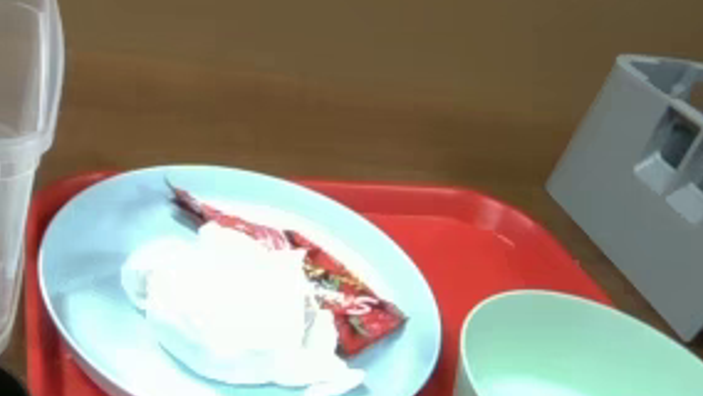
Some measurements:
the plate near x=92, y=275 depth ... 35.7 cm
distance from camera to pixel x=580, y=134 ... 55.4 cm
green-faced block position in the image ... No green-faced block visible
